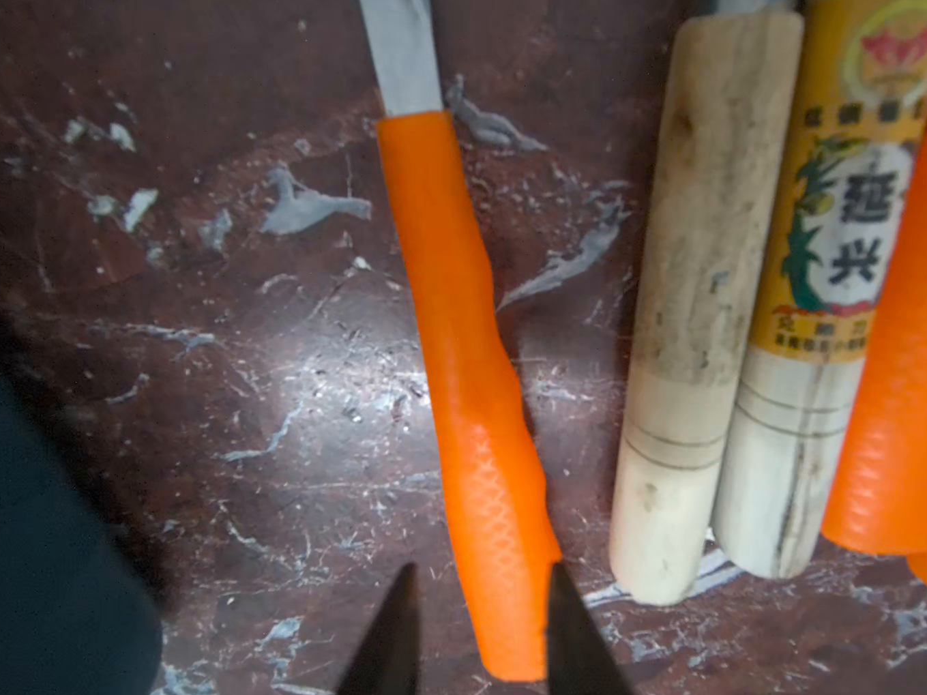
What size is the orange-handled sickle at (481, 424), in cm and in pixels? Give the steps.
Actual size ≈ 13.3 cm
Edge pixels: (422, 113), (531, 680)
Size in pixels = √((531 − 422)² + (680 − 113)²) = 577 px
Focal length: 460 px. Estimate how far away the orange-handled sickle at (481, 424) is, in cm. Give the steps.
Distance from the camera = focal length × actual size / size in pixels = 460 × 13.3 / 577 = 10.6 cm
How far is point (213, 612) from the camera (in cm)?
16.0
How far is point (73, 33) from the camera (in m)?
0.092
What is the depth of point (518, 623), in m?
0.118
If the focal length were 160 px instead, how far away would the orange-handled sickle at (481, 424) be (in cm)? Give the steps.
Distance from the camera = focal length × actual size / size in pixels = 160 × 13.3 / 577 = 3.7 cm
